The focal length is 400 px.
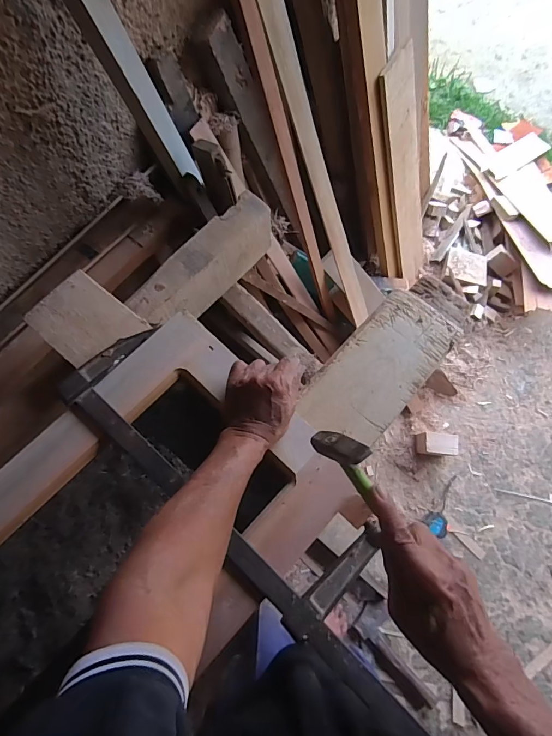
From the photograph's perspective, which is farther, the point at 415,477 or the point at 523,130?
the point at 523,130

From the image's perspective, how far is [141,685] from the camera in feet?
0.718

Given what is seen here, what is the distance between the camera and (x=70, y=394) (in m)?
0.532

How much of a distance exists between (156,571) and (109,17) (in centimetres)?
69.9

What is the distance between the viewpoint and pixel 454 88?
1.852m

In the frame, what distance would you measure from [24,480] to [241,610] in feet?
1.045

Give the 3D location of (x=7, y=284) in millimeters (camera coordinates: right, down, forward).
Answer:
(-535, -166, 803)

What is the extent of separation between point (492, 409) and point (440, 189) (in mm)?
850

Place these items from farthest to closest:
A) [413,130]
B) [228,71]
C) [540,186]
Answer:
[540,186] > [413,130] > [228,71]

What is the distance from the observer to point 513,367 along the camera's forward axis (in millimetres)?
1364

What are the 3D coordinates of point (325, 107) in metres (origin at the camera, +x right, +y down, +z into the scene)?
(0.124, -0.651, 1.003)

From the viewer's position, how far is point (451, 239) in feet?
4.835

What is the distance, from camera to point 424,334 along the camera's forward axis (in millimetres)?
663

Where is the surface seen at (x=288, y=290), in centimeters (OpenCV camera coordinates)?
(3.5, -21.1, 109.3)

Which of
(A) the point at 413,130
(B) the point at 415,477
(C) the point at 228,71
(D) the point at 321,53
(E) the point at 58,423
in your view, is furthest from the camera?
(B) the point at 415,477

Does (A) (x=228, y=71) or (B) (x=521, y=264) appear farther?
(B) (x=521, y=264)

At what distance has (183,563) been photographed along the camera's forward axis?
31.8cm

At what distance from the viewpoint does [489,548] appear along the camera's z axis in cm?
119.3

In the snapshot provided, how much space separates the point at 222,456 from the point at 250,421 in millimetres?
62

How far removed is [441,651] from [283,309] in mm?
890

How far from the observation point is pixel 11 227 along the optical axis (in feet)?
2.434

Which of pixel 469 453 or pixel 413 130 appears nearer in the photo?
pixel 413 130

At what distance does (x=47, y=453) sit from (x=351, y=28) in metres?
0.919
